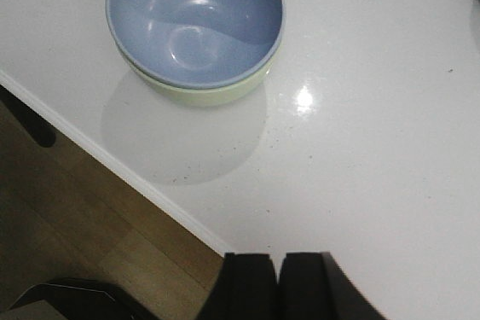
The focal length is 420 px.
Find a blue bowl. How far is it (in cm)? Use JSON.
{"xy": [196, 32], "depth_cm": 37.6}
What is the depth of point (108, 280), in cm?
113.7
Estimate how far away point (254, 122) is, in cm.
36.9
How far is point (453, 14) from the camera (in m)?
0.43
